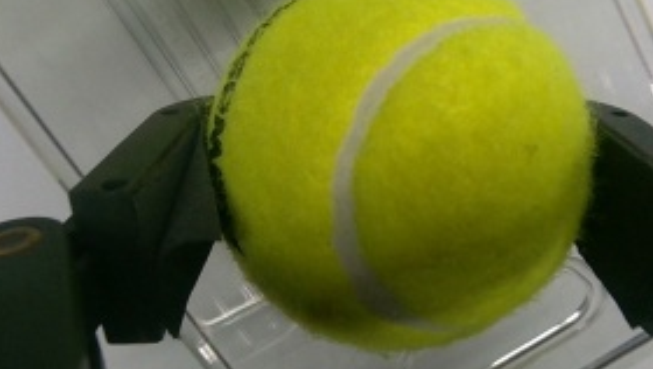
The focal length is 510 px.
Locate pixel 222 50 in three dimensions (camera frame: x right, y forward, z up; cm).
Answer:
(-3.0, 15.1, 4.0)

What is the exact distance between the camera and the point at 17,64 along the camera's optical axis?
0.151 metres

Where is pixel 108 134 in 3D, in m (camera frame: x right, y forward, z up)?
(-0.065, 0.156, 0.015)

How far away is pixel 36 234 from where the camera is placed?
2.94 inches

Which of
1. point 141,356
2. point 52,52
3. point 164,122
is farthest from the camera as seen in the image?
point 141,356

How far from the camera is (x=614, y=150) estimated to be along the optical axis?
0.088 metres

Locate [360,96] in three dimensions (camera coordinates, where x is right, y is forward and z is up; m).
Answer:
(0.005, 0.076, 0.013)

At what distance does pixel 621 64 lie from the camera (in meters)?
0.155

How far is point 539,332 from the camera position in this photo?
178mm

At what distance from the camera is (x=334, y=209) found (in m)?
0.079

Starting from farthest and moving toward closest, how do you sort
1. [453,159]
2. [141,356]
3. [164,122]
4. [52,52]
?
[141,356] → [52,52] → [164,122] → [453,159]

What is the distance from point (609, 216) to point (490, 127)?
0.115 ft

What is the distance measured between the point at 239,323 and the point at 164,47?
9.1cm

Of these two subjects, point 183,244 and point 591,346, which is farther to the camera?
point 591,346

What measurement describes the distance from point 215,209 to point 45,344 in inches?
1.50

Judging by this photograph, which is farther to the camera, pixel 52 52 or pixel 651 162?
pixel 52 52

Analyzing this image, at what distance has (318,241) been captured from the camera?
0.081m

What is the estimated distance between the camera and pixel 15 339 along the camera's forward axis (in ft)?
0.189

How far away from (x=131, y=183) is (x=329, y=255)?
32mm

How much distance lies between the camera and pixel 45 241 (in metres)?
0.073

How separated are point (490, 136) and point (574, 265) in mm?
121

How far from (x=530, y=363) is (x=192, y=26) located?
16.2cm
